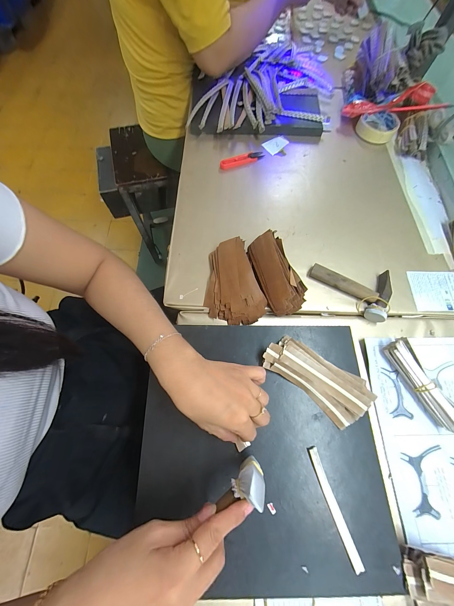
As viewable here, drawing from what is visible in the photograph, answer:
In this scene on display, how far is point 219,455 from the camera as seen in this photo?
291mm

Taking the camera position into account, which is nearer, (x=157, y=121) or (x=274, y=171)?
(x=274, y=171)

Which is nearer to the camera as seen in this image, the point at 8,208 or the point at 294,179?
the point at 8,208

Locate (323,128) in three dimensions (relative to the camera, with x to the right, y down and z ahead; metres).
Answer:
(0.222, -0.403, 0.521)

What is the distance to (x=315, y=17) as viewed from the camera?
0.718 meters

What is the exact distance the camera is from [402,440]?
31.5 cm

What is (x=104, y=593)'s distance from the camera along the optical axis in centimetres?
16.9

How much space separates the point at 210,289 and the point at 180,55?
0.589 meters

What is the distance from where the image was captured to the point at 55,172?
1527 mm

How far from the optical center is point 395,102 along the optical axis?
0.503m

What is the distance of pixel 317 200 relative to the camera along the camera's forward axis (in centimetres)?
46.1

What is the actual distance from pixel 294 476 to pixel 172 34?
84.9 cm

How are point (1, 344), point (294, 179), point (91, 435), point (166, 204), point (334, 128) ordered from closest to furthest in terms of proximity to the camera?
point (1, 344)
point (91, 435)
point (294, 179)
point (334, 128)
point (166, 204)

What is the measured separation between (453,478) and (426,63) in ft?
2.581

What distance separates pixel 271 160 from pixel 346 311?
14.23 inches

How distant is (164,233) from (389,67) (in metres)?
0.995

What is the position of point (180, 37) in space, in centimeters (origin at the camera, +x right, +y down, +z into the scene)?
(-9.8, -56.2, 47.8)

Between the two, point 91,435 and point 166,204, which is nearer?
point 91,435

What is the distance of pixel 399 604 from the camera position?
0.843 feet

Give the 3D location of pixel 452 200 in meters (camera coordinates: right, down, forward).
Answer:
(0.447, -0.202, 0.447)

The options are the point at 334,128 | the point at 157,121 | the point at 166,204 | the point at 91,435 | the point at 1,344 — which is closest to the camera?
the point at 1,344

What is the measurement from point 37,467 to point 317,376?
0.398 metres

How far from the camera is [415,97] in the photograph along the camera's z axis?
500 millimetres
